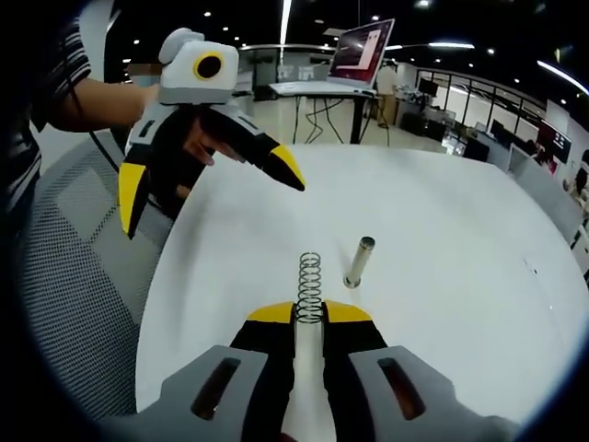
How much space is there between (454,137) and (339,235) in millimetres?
5761

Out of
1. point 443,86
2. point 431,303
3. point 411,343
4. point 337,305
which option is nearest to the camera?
point 337,305

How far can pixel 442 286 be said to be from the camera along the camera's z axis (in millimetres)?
166

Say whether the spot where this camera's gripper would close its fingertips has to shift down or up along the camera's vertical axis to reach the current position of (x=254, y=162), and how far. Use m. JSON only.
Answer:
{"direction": "up", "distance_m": 0.117}

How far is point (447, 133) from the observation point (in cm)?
377.7

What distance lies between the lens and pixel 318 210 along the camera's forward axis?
266 millimetres

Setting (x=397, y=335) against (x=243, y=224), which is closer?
(x=397, y=335)

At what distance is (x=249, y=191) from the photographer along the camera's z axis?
0.30 metres

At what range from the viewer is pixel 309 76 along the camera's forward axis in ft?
14.08

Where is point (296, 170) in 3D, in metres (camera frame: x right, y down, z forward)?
(-0.005, -0.046, 0.183)

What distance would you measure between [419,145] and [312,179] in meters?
4.17

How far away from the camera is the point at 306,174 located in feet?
1.14

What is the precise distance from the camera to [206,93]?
139 millimetres

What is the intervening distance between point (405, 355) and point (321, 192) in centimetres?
26.7

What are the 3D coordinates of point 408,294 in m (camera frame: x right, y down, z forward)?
(0.106, 0.076, 0.165)

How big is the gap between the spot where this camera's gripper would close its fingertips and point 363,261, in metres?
0.06

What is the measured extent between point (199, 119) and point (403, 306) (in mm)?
278

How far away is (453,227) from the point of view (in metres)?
0.24

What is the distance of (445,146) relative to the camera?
3704 millimetres

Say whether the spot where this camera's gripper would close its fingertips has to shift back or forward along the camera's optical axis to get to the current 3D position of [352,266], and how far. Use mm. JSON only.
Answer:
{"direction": "forward", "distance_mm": 40}

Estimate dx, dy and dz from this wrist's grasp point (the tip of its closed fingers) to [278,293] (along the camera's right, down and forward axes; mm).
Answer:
(-26, 7, 43)

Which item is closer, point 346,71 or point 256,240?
point 256,240

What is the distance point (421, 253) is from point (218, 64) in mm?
297

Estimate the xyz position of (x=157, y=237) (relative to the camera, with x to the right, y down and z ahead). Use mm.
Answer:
(-190, 25, 204)

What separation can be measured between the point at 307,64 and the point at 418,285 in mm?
5834

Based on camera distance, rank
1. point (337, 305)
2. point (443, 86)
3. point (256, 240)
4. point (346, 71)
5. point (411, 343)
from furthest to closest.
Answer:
point (443, 86)
point (346, 71)
point (256, 240)
point (411, 343)
point (337, 305)

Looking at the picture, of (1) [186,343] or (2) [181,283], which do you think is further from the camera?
(2) [181,283]
